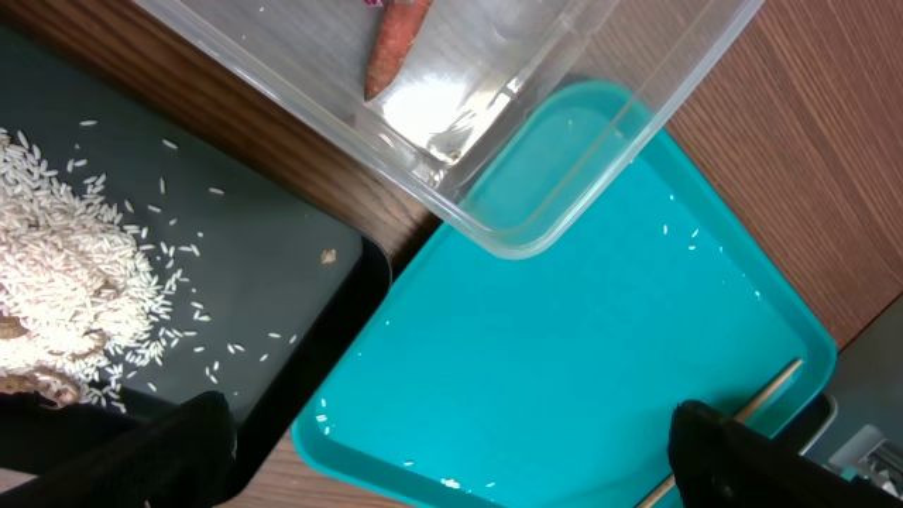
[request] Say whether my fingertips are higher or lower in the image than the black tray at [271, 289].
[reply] lower
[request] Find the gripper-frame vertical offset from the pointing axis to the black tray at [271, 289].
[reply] down by 57 mm
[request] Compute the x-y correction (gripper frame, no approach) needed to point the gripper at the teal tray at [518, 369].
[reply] right by 47 mm, down by 147 mm
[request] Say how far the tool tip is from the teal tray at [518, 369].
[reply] 245 mm
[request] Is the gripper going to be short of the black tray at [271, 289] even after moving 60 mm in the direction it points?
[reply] yes
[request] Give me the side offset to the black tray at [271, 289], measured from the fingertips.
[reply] left by 101 mm
